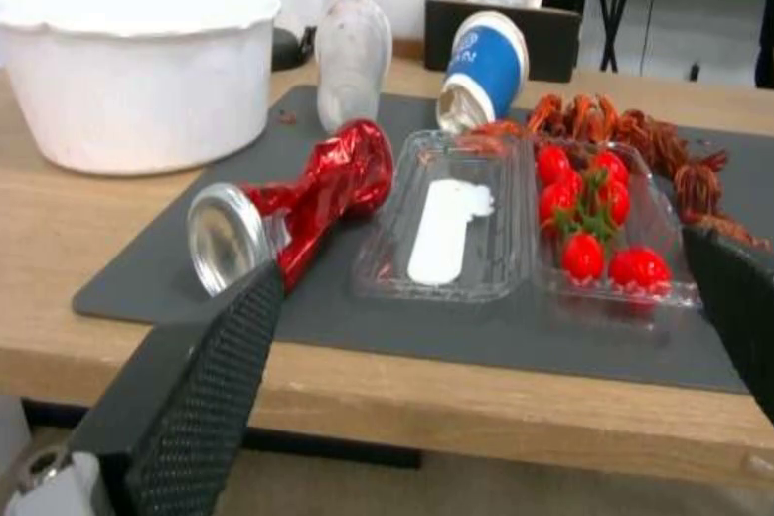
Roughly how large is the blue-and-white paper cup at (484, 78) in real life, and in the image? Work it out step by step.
Actual size ≈ 11.8 cm
Edges: (472, 127), (502, 14)
Apparent size = √((502 − 472)² + (127 − 14)²) = 117 px
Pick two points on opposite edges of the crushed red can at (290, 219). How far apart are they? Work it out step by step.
Actual size ≈ 14.0 cm
Edges: (194, 264), (393, 173)
Apparent size = √((393 − 194)² + (264 − 173)²) = 219 px
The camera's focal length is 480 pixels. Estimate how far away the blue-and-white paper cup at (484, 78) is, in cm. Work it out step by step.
Distance from the camera = focal length × actual size ÷ apparent size = 480 × 11.8 ÷ 117 = 48.4 cm
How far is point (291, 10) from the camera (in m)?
0.817
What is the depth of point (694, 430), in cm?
23.4
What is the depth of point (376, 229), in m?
0.352
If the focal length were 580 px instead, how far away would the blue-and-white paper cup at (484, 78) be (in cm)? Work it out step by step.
Distance from the camera = focal length × actual size ÷ apparent size = 580 × 11.8 ÷ 117 = 58.5 cm
